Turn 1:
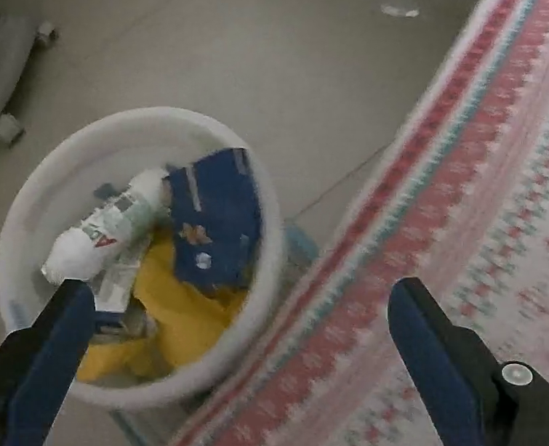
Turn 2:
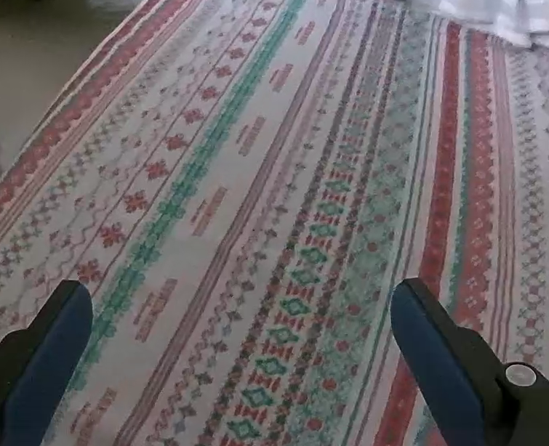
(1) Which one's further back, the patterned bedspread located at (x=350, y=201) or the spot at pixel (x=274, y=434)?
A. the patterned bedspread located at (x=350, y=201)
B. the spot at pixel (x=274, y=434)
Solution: A.
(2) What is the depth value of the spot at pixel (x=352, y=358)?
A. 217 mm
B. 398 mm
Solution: A.
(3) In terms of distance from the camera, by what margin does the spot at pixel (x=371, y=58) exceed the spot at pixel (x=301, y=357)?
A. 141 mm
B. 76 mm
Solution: A.
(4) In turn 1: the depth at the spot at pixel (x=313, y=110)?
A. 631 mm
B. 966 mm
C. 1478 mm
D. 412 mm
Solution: A.
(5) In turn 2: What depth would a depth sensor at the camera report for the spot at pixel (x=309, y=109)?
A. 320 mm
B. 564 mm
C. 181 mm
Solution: A.
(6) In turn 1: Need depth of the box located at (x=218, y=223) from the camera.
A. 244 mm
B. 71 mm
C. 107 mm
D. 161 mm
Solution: A.
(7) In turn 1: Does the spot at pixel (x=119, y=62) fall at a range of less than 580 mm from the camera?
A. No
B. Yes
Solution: A.
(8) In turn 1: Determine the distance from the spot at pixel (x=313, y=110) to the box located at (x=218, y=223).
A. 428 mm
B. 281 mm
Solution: A.
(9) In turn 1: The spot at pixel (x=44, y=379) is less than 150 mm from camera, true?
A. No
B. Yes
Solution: B.
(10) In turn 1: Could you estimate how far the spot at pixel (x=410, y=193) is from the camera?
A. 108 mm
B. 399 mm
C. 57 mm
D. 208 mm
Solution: D.
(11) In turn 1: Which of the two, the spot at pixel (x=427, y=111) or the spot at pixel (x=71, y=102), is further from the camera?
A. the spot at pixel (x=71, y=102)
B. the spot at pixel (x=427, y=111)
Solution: A.
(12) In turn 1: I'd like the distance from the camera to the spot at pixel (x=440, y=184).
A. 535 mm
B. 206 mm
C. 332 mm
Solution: B.
